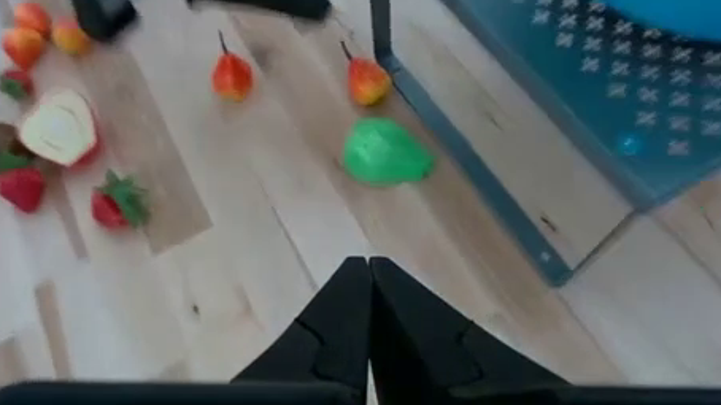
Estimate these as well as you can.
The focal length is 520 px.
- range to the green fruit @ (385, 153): 34.8cm
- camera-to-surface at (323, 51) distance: 41.1cm
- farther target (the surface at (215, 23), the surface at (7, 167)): the surface at (215, 23)
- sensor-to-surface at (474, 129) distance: 36.9cm
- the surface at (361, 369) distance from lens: 6.3cm
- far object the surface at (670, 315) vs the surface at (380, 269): the surface at (670, 315)
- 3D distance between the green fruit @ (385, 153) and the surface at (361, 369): 29.1cm
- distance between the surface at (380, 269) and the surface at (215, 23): 39.9cm
